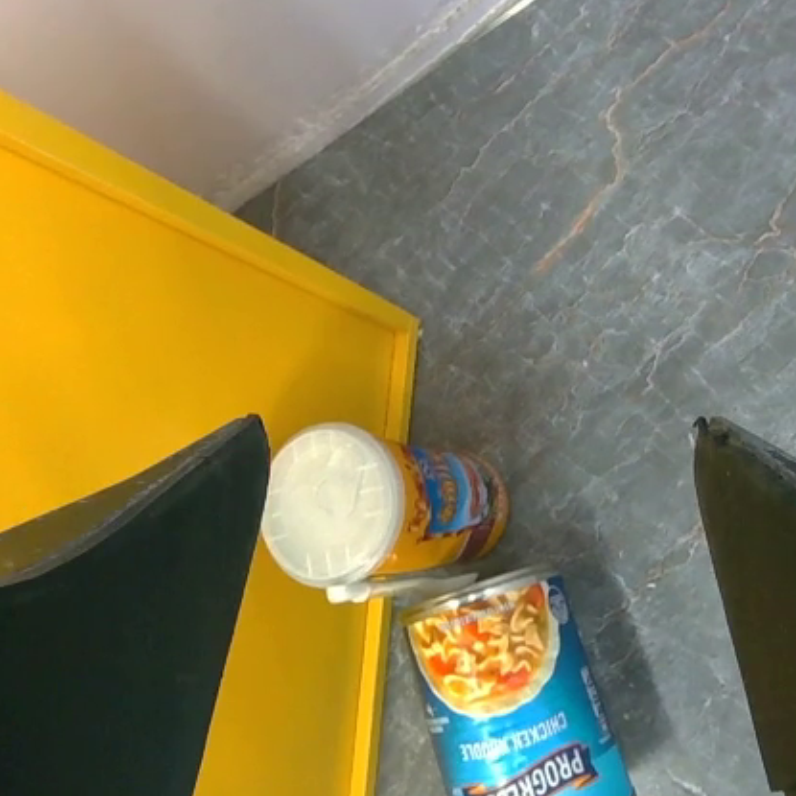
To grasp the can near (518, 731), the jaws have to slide right.
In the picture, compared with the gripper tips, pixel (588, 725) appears lower.
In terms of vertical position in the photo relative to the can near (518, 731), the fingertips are further up.
